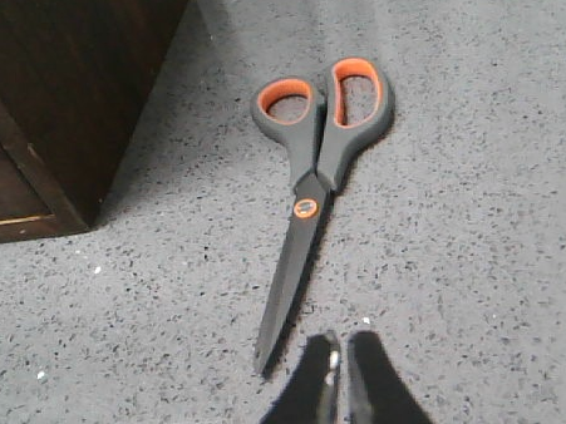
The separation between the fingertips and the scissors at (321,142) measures 0.21 m.
